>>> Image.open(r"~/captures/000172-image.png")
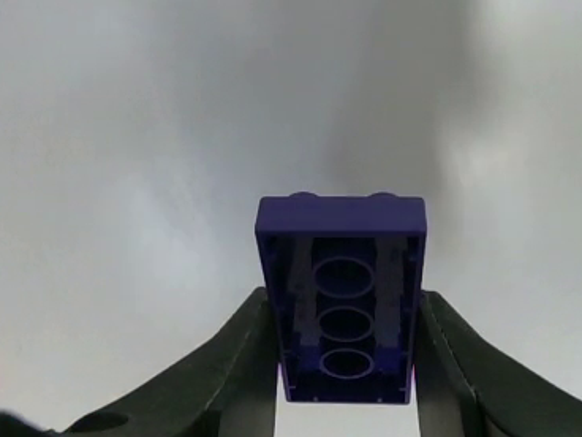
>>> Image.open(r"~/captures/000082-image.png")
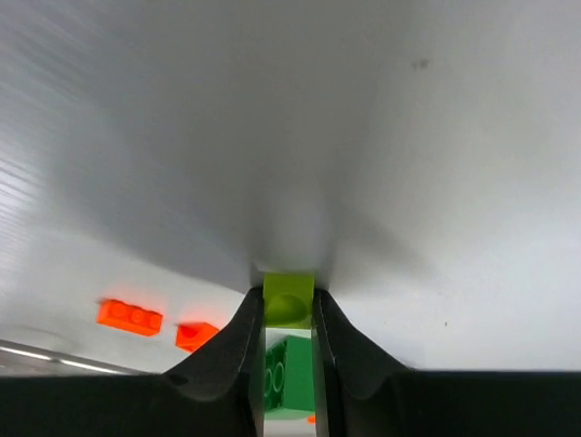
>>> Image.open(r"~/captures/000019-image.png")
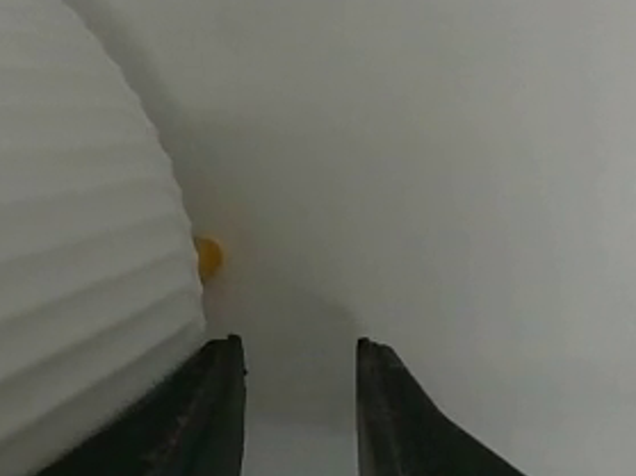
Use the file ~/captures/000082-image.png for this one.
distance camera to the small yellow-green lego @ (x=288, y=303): 13cm
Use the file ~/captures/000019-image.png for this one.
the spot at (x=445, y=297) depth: 16cm
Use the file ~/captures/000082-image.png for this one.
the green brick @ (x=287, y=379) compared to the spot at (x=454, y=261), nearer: the spot at (x=454, y=261)
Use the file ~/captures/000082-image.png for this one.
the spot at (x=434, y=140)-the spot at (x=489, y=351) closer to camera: the spot at (x=434, y=140)
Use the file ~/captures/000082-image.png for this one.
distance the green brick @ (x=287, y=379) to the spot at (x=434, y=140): 13cm
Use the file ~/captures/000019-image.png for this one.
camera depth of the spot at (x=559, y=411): 16cm
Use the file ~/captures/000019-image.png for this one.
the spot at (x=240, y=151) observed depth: 17cm
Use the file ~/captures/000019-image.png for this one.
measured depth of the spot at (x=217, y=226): 17cm
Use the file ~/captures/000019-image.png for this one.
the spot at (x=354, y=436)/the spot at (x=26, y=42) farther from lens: the spot at (x=354, y=436)
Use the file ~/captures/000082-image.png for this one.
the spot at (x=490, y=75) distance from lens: 7cm
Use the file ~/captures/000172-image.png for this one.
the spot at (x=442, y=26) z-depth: 16cm
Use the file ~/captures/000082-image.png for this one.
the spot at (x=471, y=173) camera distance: 9cm
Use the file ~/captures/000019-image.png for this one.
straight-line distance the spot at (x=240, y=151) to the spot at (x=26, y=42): 6cm
